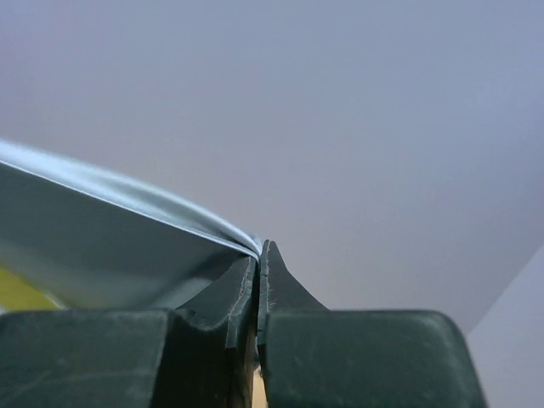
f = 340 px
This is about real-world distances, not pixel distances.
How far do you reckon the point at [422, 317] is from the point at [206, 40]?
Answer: 52.2 centimeters
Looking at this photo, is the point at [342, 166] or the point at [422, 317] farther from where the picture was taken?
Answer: The point at [342, 166]
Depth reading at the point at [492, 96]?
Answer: 42.7 centimeters
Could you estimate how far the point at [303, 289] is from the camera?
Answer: 9.2 centimeters
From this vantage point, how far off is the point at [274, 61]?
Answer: 46.9 centimeters
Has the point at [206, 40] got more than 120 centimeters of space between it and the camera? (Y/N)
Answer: N
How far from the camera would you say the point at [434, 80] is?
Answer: 42.7 centimeters
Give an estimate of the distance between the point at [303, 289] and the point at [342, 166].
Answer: 43.9 centimeters
